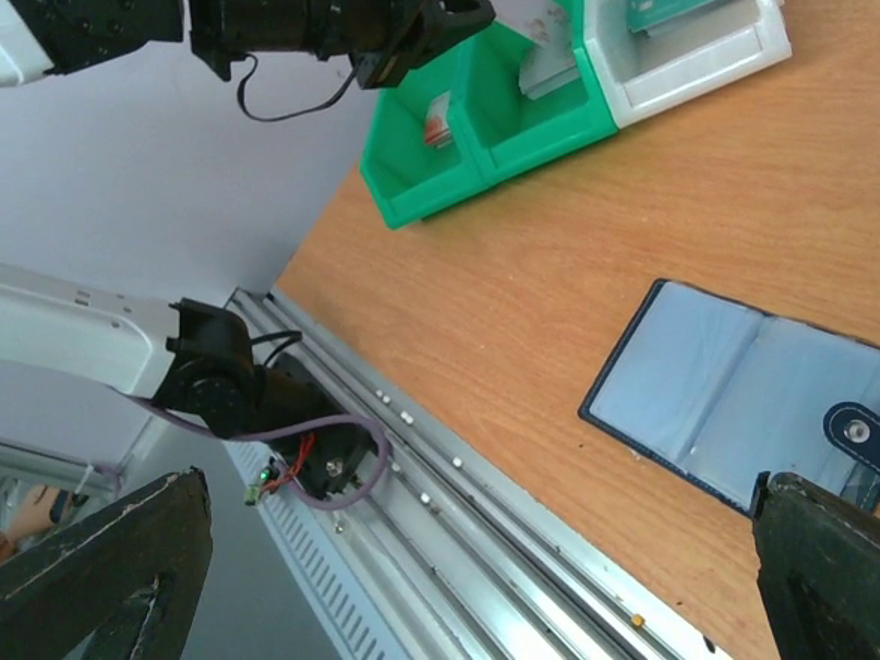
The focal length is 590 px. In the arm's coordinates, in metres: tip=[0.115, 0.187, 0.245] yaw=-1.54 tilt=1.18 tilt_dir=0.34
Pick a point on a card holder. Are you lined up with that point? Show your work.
Card holder: pixel (721, 389)
Going straight down, the gripper lands at: (817, 638)
Error right in the image ~ -0.010 m
Error up in the image ~ 0.116 m
Image right, in the arm's axes = (cos(yaw), sin(yaw)) = (cos(-1.54), sin(-1.54)) = (0.031, -1.000)
Image up, in the arm's axes = (-sin(yaw), cos(yaw)) = (1.000, 0.031)
Move = error right * image right + error up * image up = -0.010 * (0.031, -1.000) + 0.116 * (1.000, 0.031) = (0.116, 0.014) m
Target = tip + move = (0.115, 0.187) + (0.116, 0.014) = (0.231, 0.201) m
Length of the move = sqrt(0.116**2 + 0.014**2) = 0.117 m
Lined up (within 0.02 m)? 0.117 >= 0.02, so no
